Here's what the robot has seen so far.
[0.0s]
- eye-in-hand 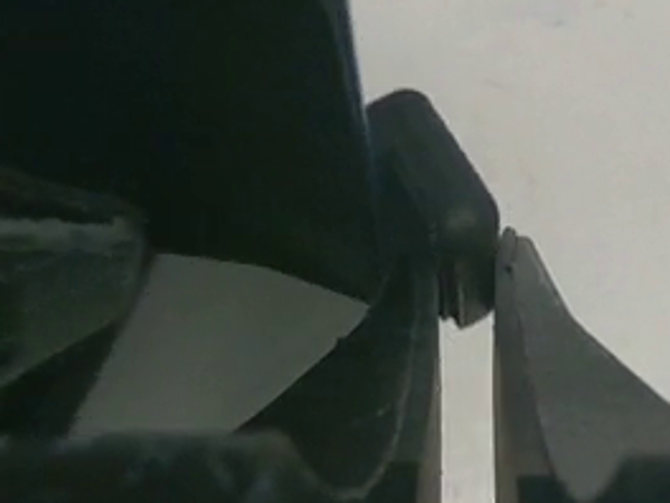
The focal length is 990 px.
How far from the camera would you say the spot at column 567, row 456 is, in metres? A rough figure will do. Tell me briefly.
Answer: Roughly 0.07 metres.
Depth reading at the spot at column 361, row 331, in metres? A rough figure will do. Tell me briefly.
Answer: Close to 0.11 metres.
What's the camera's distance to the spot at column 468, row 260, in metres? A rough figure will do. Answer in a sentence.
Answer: It's 0.13 metres away.
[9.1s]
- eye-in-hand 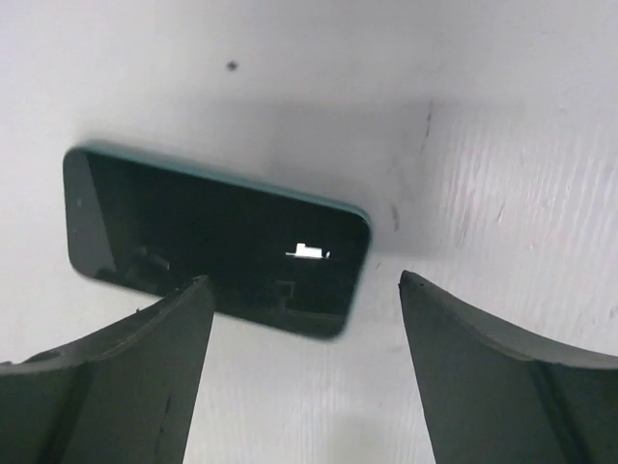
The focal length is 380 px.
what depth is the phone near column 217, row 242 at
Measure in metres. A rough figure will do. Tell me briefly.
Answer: 0.18 metres or so.
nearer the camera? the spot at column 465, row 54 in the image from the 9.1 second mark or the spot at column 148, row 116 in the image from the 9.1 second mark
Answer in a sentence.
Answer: That's the spot at column 465, row 54 in the image from the 9.1 second mark.
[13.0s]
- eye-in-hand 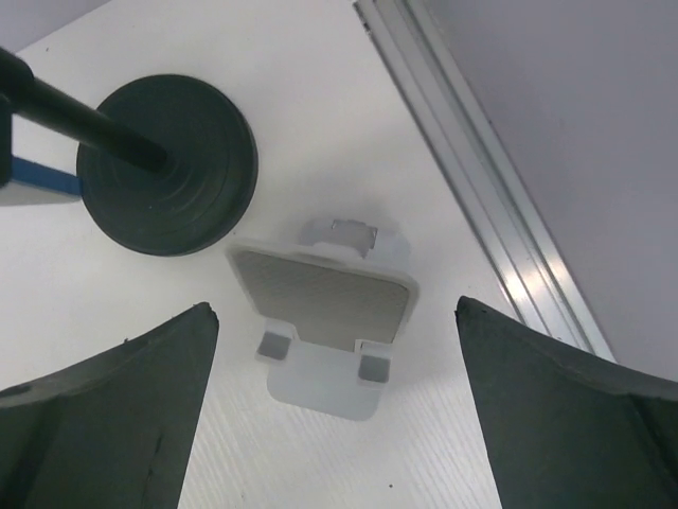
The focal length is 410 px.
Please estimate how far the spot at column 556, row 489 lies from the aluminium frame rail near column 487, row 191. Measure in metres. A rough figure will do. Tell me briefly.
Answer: ~0.21 metres
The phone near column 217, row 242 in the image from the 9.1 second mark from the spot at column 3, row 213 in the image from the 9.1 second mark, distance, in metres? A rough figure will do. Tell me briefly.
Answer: About 0.12 metres apart.
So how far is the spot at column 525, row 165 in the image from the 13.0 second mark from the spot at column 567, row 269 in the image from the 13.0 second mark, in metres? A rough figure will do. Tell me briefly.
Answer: Around 0.07 metres.
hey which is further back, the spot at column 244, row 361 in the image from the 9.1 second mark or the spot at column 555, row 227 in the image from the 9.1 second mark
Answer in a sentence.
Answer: It would be the spot at column 244, row 361 in the image from the 9.1 second mark.
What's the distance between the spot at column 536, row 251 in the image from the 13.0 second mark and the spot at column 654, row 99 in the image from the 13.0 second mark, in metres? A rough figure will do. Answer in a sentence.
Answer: It's about 0.10 metres.
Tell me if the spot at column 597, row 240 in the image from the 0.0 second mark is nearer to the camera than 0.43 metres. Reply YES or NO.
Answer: YES
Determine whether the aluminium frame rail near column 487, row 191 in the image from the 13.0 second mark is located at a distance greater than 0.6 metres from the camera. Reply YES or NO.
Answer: NO
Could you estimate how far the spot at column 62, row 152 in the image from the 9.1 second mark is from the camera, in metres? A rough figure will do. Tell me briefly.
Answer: Estimated at 0.18 metres.
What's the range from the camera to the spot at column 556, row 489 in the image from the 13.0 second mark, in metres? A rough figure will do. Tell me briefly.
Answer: Close to 0.08 metres.
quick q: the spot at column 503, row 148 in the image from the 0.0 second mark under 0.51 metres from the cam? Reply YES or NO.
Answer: YES
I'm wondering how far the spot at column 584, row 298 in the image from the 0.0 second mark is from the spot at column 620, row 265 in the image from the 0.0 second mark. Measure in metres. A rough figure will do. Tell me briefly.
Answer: Looks like 0.02 metres.
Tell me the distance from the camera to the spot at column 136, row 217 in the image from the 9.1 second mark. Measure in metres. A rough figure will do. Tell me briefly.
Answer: 0.18 metres or so.
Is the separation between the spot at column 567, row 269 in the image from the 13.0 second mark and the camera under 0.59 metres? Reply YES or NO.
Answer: YES
